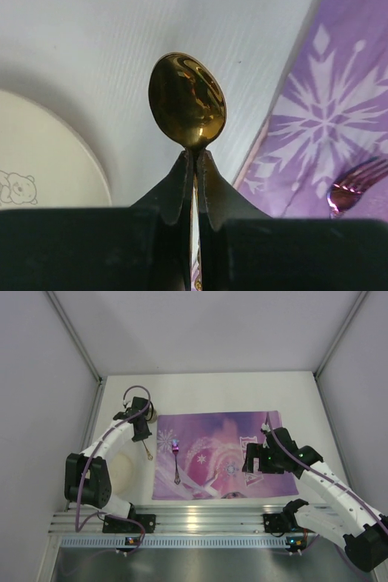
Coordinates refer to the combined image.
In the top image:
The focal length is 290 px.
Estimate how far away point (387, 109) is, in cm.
20.6
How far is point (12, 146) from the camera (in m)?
0.241
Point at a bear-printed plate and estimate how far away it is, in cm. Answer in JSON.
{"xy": [28, 158], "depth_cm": 24.3}
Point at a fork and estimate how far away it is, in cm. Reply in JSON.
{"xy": [357, 183], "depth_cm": 22.7}
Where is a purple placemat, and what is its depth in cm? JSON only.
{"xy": [368, 76], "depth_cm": 20.0}
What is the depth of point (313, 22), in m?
0.192
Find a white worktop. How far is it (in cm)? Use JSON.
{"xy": [102, 10], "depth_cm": 20.3}
